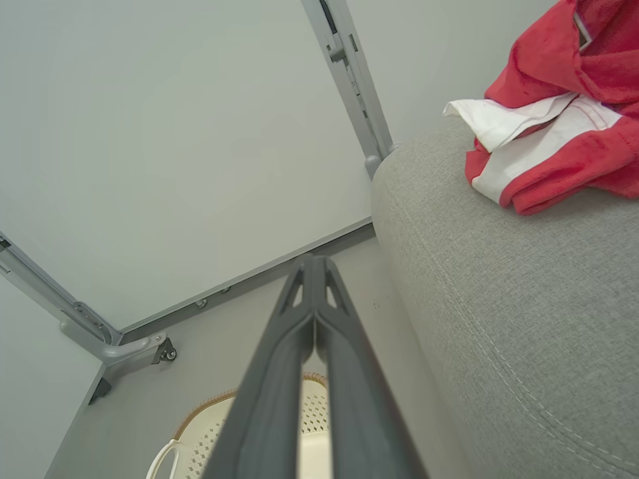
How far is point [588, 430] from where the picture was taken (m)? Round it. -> Around 0.18 m
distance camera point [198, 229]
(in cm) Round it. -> Around 88 cm
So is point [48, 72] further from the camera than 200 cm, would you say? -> No
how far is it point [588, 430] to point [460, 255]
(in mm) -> Around 153 mm
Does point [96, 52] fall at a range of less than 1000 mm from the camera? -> Yes
